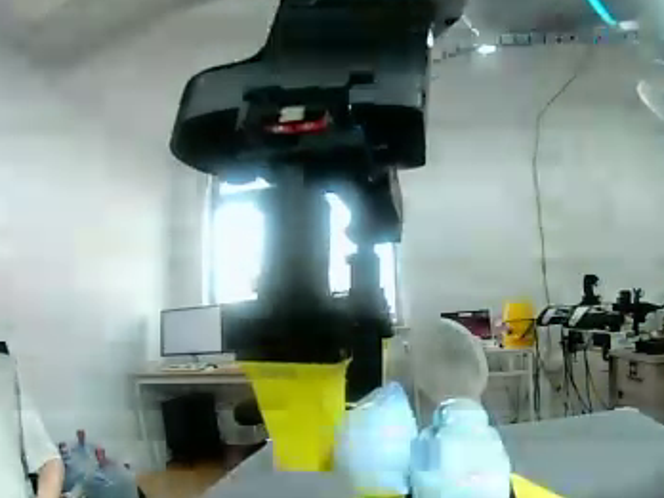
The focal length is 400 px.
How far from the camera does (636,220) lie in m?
2.285

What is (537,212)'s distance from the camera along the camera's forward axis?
254.5cm

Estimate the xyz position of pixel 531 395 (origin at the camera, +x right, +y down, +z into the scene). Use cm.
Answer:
(114.6, 85.3, 201.8)

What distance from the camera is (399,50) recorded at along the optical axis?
0.134m

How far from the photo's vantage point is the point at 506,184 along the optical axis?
104.21 inches

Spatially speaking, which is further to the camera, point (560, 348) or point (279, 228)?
point (560, 348)

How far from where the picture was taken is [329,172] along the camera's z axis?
14.5 cm

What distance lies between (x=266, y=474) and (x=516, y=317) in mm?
1921

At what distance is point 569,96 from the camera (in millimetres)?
2562

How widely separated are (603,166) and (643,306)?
1.471 metres

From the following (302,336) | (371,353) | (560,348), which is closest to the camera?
(302,336)

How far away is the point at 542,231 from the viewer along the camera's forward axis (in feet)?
8.235

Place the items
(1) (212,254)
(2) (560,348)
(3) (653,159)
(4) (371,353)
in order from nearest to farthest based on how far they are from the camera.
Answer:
(4) (371,353) < (2) (560,348) < (3) (653,159) < (1) (212,254)

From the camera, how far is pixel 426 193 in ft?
9.222

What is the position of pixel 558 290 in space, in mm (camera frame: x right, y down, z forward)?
(1521, 254, 2405)

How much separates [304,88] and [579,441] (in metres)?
0.574

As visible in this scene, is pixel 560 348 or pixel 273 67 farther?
pixel 560 348

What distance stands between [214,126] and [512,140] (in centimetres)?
295.3

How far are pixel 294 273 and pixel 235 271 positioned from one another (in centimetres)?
315.5

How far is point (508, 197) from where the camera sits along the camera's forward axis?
8.623ft

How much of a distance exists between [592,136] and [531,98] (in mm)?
550

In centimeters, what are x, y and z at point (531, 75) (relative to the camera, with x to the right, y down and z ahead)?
(141.3, -143.6, 266.7)
